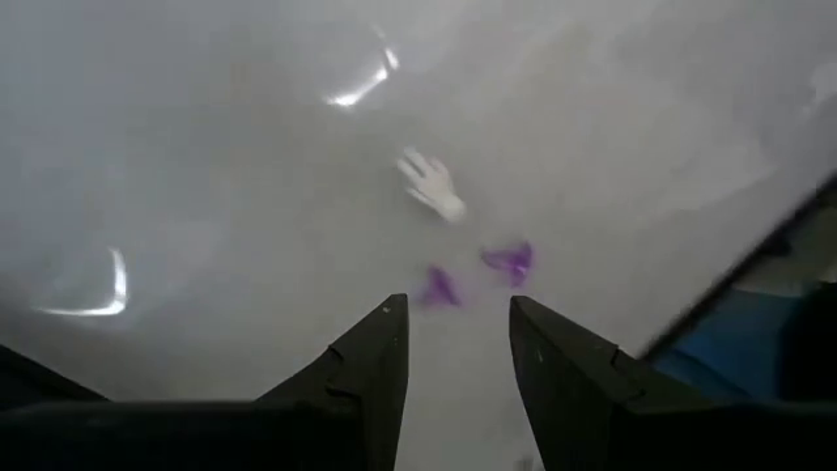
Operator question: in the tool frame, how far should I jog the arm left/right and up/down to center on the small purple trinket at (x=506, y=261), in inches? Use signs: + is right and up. [1.2, -1.0]
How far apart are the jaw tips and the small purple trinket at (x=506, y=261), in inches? 4.2
